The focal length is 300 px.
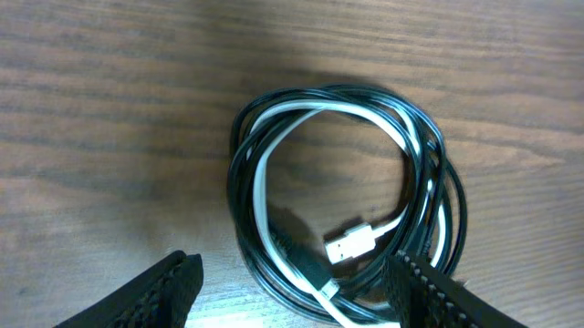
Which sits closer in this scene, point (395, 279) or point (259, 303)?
point (395, 279)

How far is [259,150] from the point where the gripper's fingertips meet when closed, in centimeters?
5.9

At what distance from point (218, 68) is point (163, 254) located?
9.6 cm

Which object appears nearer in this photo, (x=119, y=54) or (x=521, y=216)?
(x=119, y=54)

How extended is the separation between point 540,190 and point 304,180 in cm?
17.5

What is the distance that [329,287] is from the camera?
0.133 m

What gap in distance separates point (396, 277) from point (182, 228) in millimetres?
98

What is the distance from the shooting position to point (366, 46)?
0.179 metres

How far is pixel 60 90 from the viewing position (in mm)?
133

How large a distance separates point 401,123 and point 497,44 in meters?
0.108

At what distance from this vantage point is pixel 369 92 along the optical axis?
16.4cm

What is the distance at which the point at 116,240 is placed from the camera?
0.134m

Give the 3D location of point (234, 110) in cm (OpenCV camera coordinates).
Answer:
(-3.1, -2.8, 15.4)

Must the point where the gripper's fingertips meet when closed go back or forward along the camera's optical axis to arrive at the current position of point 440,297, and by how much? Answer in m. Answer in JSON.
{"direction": "back", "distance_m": 0.026}

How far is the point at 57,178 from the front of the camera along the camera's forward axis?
130mm

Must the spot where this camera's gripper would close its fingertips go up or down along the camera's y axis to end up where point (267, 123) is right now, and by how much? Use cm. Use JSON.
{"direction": "up", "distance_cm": 5.3}

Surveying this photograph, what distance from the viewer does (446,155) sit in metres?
0.174

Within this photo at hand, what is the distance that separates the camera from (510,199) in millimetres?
199

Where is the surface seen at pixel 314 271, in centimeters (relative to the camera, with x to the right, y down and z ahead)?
(0.9, 4.9, 13.5)

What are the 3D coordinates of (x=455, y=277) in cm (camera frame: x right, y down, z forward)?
(10.0, 7.0, 18.1)

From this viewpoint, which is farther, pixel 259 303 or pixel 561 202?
pixel 561 202

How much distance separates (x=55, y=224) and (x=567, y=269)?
311 millimetres

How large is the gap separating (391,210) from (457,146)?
0.065 m

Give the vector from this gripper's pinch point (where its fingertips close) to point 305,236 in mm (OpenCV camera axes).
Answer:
(7, 5, 62)

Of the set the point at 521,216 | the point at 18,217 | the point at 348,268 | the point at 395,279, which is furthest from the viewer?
the point at 521,216

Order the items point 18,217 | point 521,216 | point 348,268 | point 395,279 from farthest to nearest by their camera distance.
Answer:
point 521,216 → point 348,268 → point 18,217 → point 395,279

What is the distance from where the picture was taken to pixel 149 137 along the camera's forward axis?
0.141 m
